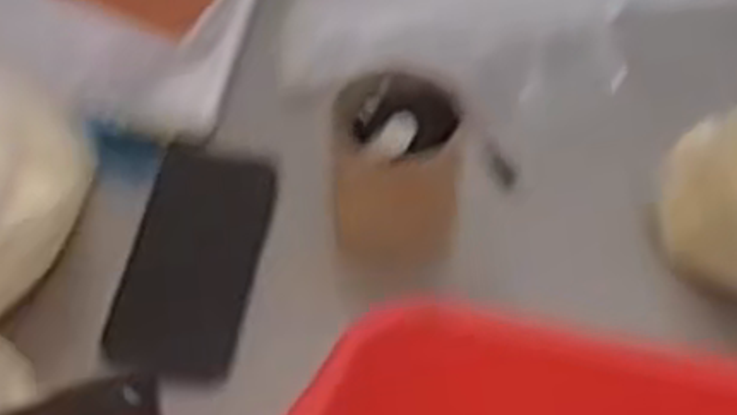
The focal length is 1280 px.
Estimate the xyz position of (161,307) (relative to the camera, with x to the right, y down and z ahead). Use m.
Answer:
(-0.129, 0.062, 0.797)

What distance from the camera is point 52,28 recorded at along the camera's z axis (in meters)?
0.92

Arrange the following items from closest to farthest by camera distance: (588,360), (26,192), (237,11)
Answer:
(588,360) → (26,192) → (237,11)

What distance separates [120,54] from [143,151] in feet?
0.29

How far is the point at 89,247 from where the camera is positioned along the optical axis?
815 millimetres

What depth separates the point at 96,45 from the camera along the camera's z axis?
2.989 feet

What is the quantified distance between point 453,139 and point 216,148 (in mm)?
179

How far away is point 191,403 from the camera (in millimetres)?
768

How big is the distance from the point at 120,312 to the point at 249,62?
0.23 meters

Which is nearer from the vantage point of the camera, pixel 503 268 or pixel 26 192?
pixel 26 192

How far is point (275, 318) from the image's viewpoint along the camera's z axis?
81.1 cm

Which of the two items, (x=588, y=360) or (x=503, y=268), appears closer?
(x=588, y=360)

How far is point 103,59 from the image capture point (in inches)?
35.56

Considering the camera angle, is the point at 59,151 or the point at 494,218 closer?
the point at 59,151

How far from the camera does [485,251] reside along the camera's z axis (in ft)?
2.89

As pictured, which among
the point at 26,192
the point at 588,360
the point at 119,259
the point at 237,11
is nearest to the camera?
the point at 588,360

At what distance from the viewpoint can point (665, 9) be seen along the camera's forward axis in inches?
36.25

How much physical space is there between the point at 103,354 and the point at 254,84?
0.24 metres

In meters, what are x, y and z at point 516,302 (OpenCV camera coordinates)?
(0.101, 0.065, 0.886)

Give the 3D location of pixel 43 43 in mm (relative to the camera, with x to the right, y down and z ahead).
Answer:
(-231, -116, 899)

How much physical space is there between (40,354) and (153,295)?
80 mm

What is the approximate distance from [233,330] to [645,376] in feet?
0.99

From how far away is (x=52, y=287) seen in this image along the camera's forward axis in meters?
0.79
